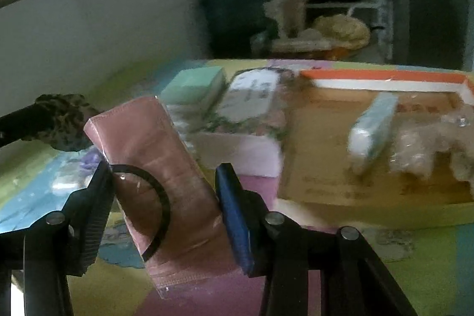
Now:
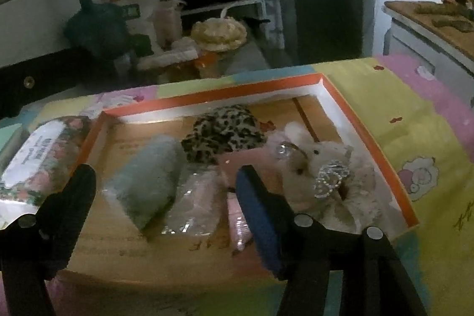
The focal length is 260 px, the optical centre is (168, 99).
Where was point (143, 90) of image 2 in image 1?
[316, 63]
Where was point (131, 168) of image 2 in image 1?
[372, 113]
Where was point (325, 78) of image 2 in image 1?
[469, 80]
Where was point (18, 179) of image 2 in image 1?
[246, 114]
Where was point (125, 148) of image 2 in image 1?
[323, 107]
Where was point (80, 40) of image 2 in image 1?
[218, 12]
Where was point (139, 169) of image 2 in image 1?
[379, 115]
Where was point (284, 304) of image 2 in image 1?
on the gripper
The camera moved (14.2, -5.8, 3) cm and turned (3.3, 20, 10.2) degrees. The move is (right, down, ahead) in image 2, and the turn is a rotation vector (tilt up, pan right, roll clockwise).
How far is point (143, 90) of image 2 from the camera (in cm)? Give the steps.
Same point in image 1: (316, 63)
Lens distortion: too large to triangulate
Estimated depth ~ 44.6 cm
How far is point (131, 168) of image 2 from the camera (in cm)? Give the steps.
Same point in image 1: (372, 113)
Lens distortion: too large to triangulate
Estimated depth ~ 20.2 cm
